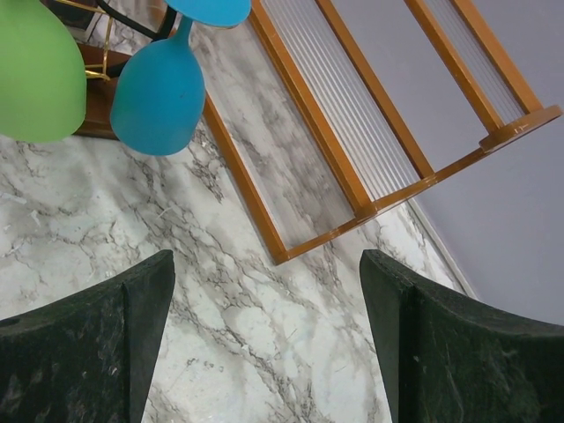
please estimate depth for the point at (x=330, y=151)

37.5 cm.

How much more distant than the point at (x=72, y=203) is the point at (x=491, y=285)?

22.5 cm.

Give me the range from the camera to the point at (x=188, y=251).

42.7 cm.

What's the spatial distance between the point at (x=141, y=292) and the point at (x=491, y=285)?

66.1 cm.

